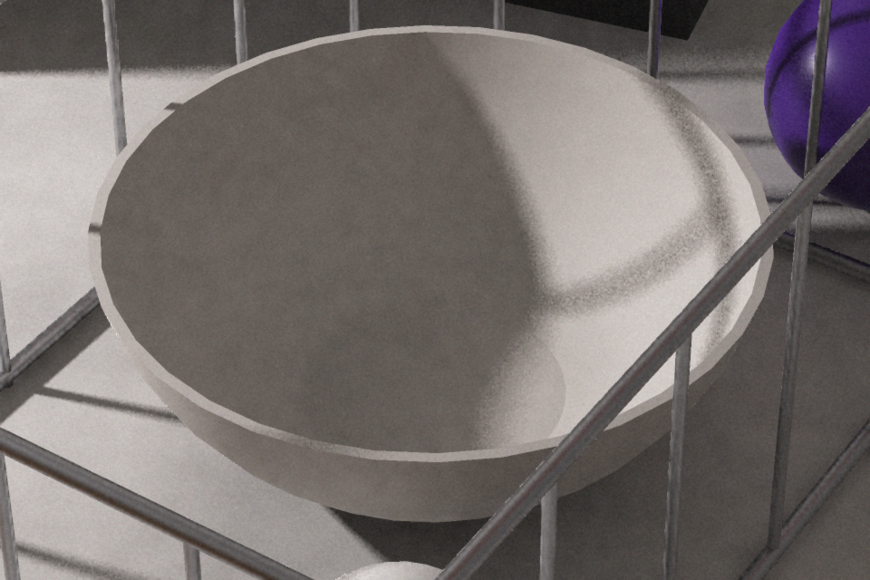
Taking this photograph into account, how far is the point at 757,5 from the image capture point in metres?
0.944

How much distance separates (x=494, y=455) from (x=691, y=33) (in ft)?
0.856

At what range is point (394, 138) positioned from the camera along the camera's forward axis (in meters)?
0.841

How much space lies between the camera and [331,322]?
2.711 ft

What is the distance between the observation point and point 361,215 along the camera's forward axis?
2.757ft

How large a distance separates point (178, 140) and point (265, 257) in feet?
0.137

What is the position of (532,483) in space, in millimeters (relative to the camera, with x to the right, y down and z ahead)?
(19, 38, 615)

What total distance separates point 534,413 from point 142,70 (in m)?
0.191

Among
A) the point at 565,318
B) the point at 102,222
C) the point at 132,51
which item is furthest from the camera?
the point at 132,51

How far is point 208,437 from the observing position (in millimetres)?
736

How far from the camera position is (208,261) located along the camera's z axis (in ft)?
2.675

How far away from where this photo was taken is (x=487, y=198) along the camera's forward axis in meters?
0.841

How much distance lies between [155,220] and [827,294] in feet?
0.604

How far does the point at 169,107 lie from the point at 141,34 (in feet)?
0.428

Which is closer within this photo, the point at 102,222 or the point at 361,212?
the point at 102,222

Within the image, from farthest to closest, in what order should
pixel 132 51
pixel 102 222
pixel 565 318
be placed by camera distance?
pixel 132 51 > pixel 565 318 > pixel 102 222

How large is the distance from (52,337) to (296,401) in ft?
0.230

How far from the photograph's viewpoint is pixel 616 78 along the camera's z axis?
32.33 inches

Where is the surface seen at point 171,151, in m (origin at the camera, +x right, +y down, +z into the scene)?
(-0.069, -0.036, 0.808)

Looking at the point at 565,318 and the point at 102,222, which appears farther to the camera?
the point at 565,318

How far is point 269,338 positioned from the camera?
0.818 meters

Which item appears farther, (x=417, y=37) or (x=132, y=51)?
(x=132, y=51)

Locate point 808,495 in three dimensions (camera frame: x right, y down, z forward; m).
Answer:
(0.093, 0.051, 0.774)
